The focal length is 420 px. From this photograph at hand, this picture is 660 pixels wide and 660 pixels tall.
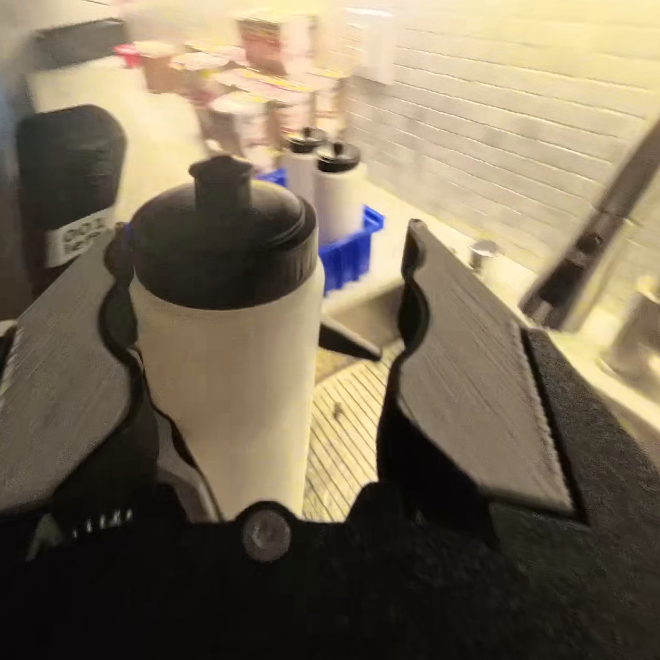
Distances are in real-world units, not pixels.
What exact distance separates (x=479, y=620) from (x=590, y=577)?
1.8cm

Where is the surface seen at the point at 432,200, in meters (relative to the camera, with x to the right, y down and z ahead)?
(0.181, -0.250, 0.791)

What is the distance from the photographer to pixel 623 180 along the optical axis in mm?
272

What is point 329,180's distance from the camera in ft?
1.832

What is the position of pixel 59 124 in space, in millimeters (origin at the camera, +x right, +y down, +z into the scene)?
(-111, -85, 148)

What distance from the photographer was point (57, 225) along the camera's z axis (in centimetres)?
17.6

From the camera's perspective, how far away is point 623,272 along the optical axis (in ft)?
1.927

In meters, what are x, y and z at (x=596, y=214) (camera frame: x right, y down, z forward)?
(0.164, -0.078, 0.285)

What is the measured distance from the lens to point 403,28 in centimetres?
64.5

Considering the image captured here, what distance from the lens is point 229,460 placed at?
171mm

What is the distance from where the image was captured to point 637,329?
514mm

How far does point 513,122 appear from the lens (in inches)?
23.20

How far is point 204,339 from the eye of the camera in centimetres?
13.4

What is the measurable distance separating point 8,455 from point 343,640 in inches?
2.07
